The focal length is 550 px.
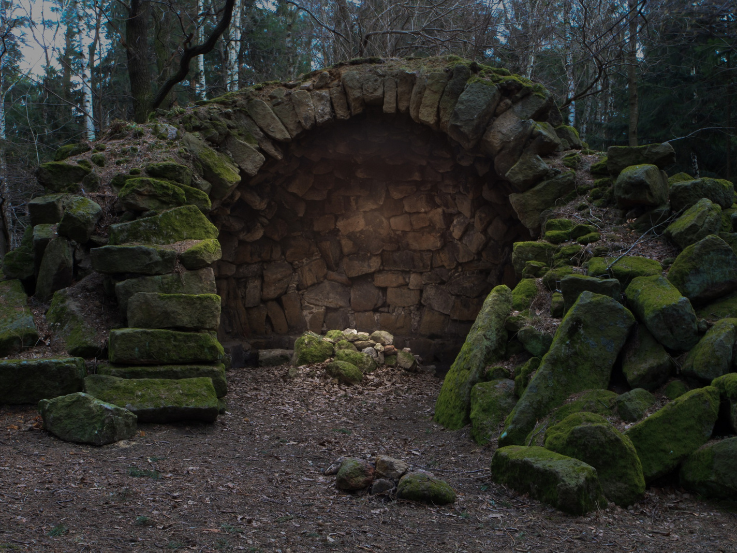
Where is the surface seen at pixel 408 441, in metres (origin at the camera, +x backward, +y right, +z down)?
(-4.81, 0.34, 1.44)

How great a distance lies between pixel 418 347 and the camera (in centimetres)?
989

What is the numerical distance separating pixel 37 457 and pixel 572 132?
297 inches

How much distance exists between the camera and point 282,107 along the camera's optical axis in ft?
26.4

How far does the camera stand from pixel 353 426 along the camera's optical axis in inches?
214

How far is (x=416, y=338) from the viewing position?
9990 millimetres

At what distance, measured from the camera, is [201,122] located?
767 cm

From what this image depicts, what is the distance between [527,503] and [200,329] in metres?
3.45

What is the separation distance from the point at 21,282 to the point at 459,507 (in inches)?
209

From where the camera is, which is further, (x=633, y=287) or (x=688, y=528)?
(x=633, y=287)

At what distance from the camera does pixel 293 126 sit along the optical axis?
318 inches

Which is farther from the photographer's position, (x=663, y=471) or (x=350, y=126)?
(x=350, y=126)

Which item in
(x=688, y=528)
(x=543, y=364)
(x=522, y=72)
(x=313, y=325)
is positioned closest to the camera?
(x=688, y=528)

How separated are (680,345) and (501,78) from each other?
15.9 feet

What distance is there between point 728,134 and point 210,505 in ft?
40.5

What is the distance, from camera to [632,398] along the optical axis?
12.8 feet

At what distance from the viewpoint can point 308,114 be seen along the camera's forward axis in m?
8.06

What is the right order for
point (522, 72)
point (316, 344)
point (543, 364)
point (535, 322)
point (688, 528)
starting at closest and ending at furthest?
1. point (688, 528)
2. point (543, 364)
3. point (535, 322)
4. point (316, 344)
5. point (522, 72)

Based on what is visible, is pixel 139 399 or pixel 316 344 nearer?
pixel 139 399

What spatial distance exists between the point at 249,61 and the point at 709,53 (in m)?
10.9

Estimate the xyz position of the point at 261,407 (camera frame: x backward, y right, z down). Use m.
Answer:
(-5.96, -1.16, 1.41)

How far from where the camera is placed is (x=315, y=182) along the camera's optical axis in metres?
9.66

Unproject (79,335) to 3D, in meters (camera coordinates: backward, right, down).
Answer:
(-5.24, -2.74, 0.56)
